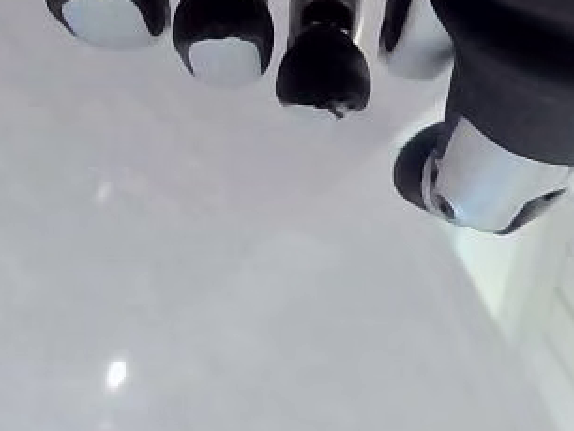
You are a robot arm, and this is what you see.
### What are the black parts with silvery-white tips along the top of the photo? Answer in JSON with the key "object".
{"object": "gripper fingers"}

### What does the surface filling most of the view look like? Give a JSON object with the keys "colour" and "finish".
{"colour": "pale grey", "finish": "smooth and shiny"}

### Between point <60, 225> and the point at <44, 306>, how far is it in cm? Round it. Spell it out.
Eleven centimetres.

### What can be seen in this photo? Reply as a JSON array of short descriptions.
["black and silver gripper fingers", "glossy pale grey surface"]

